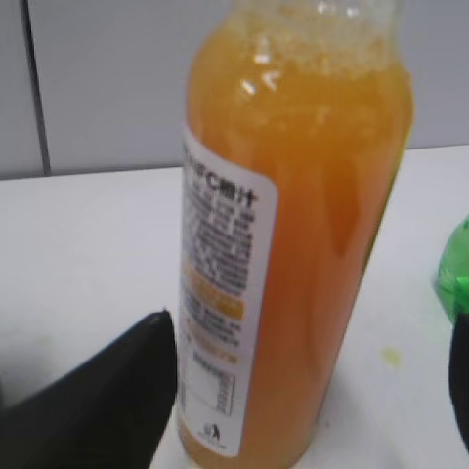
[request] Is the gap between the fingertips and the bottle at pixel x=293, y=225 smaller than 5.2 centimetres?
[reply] Yes.
